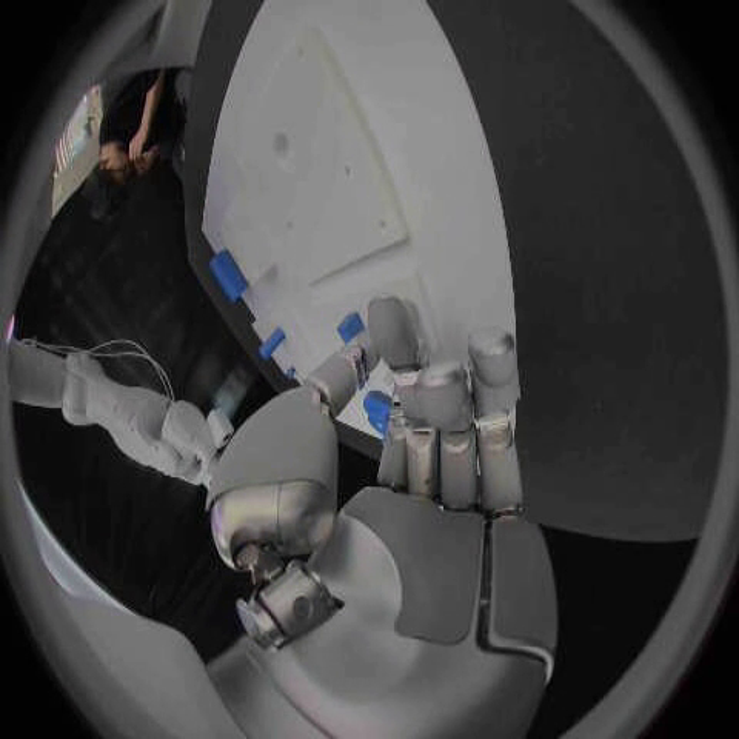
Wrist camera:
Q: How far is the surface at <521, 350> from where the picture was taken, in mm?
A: 111
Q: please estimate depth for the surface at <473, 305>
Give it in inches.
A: 4.3
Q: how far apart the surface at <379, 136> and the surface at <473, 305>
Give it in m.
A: 0.088
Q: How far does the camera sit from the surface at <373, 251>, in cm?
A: 11.5
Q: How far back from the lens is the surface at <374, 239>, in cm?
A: 10.9
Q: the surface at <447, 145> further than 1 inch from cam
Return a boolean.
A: true
